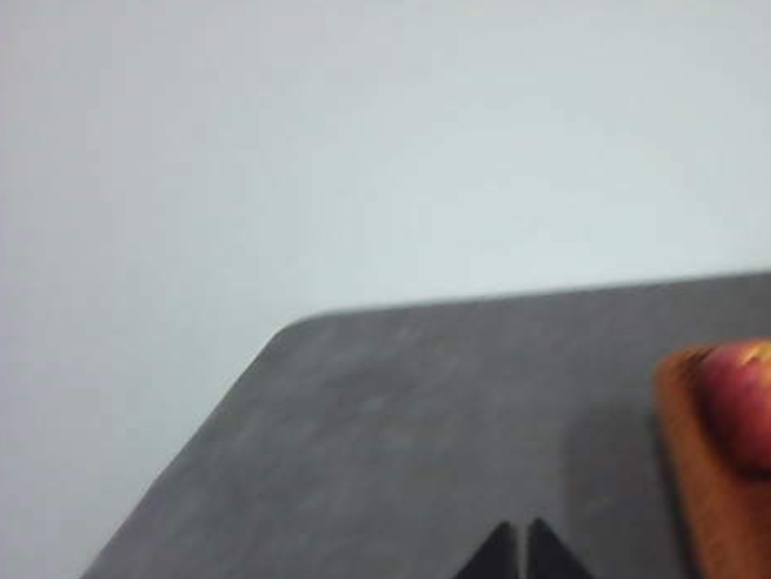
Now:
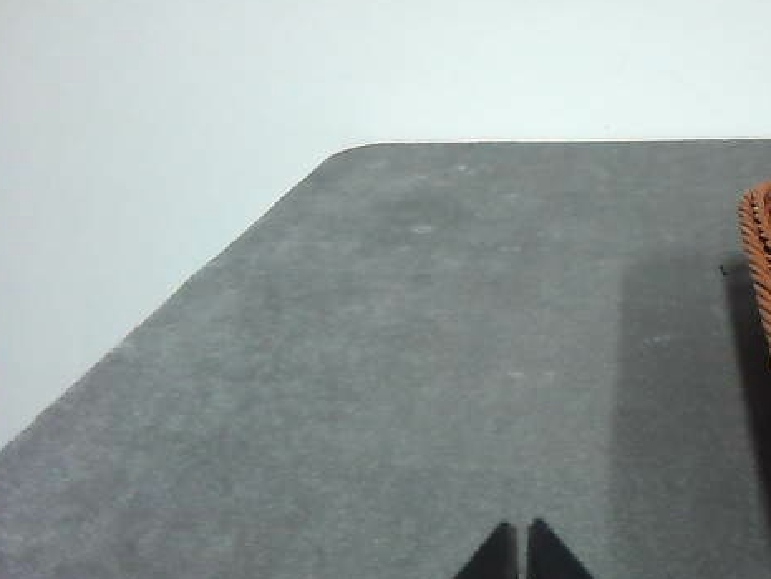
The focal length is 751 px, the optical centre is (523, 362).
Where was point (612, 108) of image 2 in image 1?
[536, 264]
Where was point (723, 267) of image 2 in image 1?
[652, 419]
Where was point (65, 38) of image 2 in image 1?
[12, 244]
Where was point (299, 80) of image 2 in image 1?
[243, 264]
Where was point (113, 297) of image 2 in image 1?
[66, 480]
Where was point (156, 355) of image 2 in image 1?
[129, 574]
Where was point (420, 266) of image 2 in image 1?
[373, 446]
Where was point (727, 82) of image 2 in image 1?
[635, 234]
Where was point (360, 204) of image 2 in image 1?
[311, 382]
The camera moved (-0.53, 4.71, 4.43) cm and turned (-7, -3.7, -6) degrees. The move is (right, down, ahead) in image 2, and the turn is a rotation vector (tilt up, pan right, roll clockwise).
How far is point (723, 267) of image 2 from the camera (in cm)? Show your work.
Same point in image 1: (652, 419)
Lens distortion: small
With the camera's turn undone = (652, 419) rotated by (7, 3.7, 6) degrees = (700, 343)
Shift in y = 343 − 267 = 76 px
Pixels from centre = 343 − 362 = -19 px
Depth = (focal length × move down − pixels from centre × move ahead) ÷ shift = (751 × 4.71 − (-19) × 4.43) ÷ 76 = (3537.21 − (-84.17)) ÷ 76 = 3621.38 ÷ 76 = 47.6 cm
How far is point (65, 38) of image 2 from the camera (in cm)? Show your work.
Same point in image 1: (12, 244)
Lens distortion: small
With the camera's turn undone = (12, 244) rotated by (7, 3.7, 6) degrees = (85, 104)
Shift in y = 104 − 38 = 66 px
Pixels from centre = 104 − 362 = -258 px
Depth = (focal length × move down − pixels from centre × move ahead) ÷ shift = (751 × 4.71 − (-258) × 4.43) ÷ 66 = (3537.21 − (-1142.94)) ÷ 66 = 4680.15 ÷ 66 = 70.9 cm
